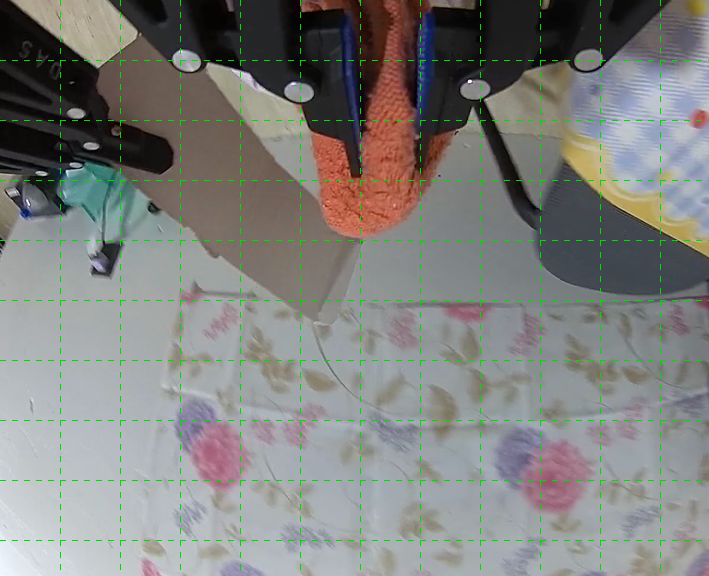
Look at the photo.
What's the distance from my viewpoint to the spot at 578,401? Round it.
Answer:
Approximately 45 centimeters.
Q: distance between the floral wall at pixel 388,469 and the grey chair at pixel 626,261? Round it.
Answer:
Just about 40 centimeters.
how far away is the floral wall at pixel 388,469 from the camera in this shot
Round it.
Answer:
Somewhere near 47 centimeters.
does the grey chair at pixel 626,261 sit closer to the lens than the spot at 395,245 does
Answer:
Yes
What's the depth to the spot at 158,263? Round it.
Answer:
About 69 centimeters.
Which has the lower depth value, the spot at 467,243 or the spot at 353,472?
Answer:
The spot at 353,472, it seems.
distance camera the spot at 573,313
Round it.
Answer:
51 centimeters from the camera.
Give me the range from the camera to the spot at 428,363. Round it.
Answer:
I'd estimate 52 centimeters.
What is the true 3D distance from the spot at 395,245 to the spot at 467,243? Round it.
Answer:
Around 12 centimeters.
